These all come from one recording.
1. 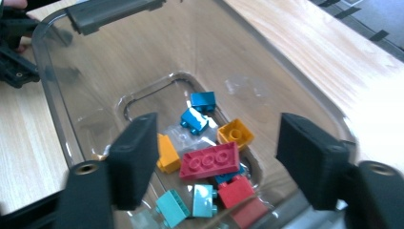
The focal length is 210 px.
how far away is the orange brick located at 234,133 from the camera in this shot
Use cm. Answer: about 24.4 centimeters
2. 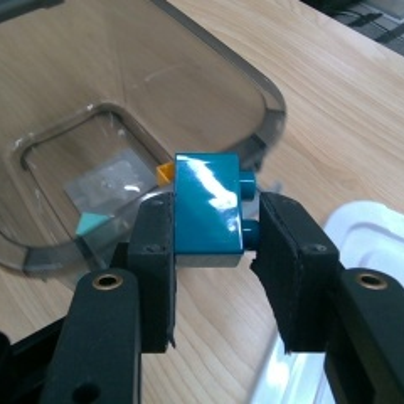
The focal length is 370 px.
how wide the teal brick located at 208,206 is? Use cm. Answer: about 1.8 centimeters
